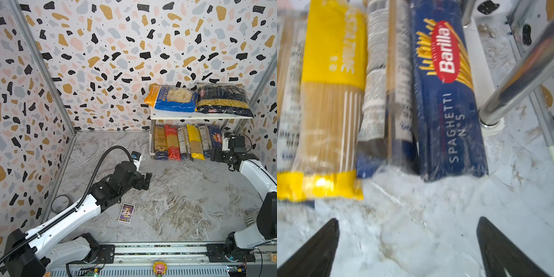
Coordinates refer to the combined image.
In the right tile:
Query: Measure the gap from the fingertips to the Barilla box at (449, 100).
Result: roughly 119 mm
